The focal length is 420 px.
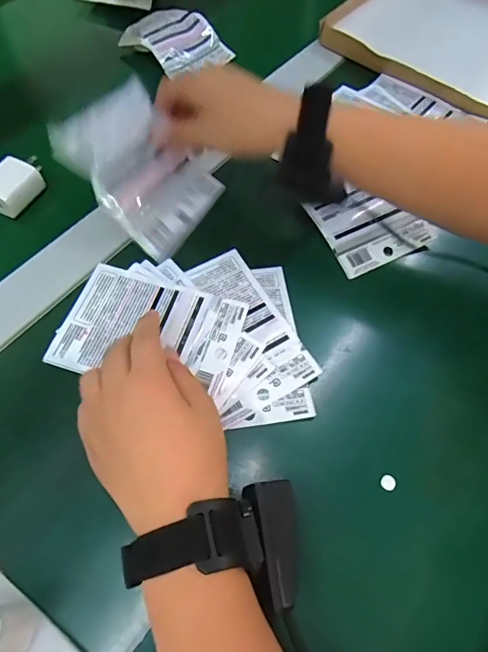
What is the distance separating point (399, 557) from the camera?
1.022ft

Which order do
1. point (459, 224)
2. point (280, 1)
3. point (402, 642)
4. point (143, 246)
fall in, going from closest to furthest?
point (402, 642) < point (459, 224) < point (143, 246) < point (280, 1)

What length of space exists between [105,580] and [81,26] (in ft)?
2.181

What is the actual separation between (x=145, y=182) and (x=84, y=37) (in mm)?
379

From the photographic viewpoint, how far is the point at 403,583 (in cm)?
30.3

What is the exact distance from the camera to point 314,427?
0.334 metres

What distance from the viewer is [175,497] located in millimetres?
229

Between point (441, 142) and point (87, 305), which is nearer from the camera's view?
point (441, 142)

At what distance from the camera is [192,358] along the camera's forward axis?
333 mm

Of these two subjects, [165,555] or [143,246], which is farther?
[143,246]

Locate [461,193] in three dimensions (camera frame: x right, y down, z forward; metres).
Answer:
(0.156, -0.095, 0.305)

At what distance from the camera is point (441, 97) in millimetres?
485

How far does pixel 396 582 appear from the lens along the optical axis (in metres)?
0.303

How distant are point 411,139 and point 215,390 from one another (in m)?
0.226

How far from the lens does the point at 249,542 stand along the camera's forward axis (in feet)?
0.785

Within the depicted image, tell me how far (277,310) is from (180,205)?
0.134m

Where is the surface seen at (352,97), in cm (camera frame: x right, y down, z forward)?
(12.5, -26.3, 48.8)

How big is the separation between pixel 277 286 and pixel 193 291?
2.91 inches

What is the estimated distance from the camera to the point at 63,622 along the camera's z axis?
10.23 inches

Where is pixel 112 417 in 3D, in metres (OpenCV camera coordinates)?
(-0.076, 0.053, 0.244)

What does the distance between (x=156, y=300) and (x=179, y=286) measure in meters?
0.023

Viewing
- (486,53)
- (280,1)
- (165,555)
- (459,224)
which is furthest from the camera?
(280,1)

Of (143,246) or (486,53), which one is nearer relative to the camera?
(143,246)
